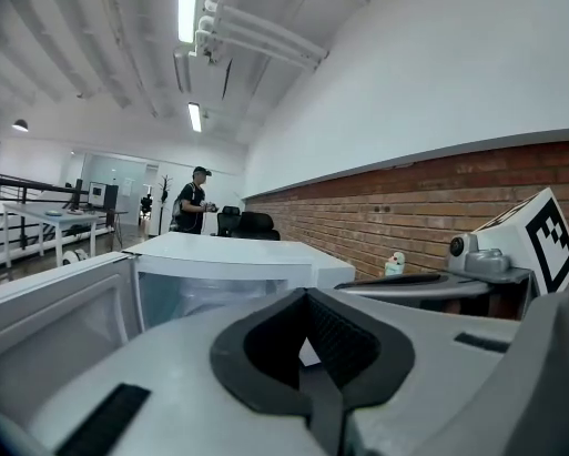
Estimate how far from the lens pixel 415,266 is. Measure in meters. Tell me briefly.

It's 0.648 metres away.

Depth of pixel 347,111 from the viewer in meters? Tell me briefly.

Somewhere near 0.912 metres.

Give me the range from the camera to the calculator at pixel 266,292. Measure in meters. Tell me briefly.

I can't spot any calculator.

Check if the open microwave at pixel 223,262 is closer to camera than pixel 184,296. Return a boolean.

True

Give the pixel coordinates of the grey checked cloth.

I can't answer that: there isn't a grey checked cloth in the photo.

